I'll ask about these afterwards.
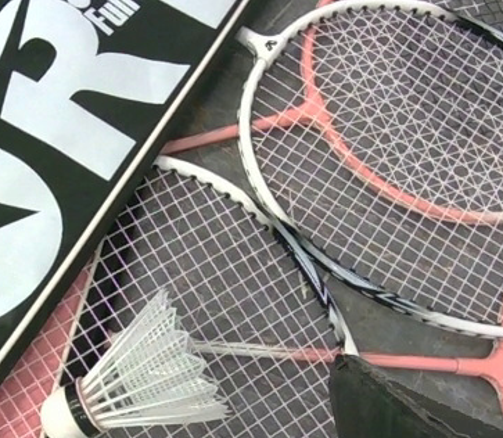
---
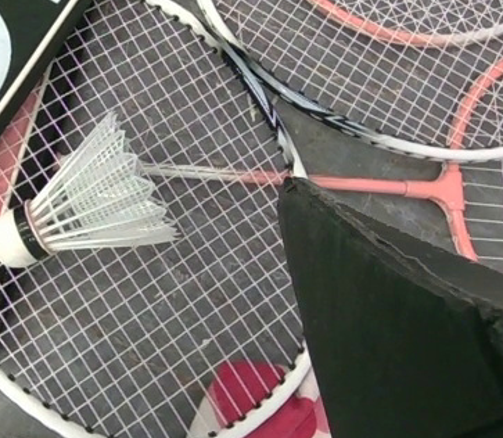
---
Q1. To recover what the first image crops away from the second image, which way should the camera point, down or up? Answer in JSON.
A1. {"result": "down"}

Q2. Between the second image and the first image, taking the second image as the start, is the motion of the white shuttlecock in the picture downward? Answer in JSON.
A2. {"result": "yes"}

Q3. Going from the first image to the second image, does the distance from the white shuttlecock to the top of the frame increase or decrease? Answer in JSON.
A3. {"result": "decrease"}

